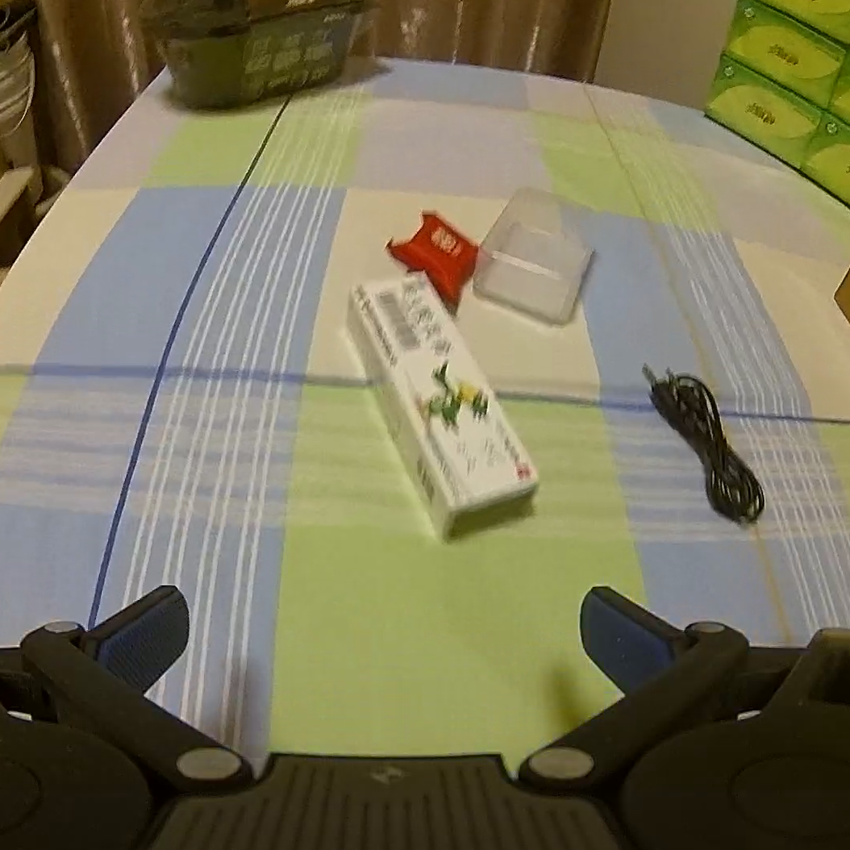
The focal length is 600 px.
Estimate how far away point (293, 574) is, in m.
0.216
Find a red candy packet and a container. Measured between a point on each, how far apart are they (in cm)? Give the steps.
Red candy packet: at (435, 250), depth ≈ 29.5 cm
Container: at (529, 268), depth ≈ 32.4 cm
Gap in the image plane ≈ 5.5 cm
Depth gap = 32.4 − 29.5 = 2.9 cm
Straight-line distance = √(gap in the image plane² + depth gap²) = √(5.5² + 2.9²) = 6.2 cm
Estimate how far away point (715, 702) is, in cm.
7.5
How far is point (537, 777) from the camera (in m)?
0.058
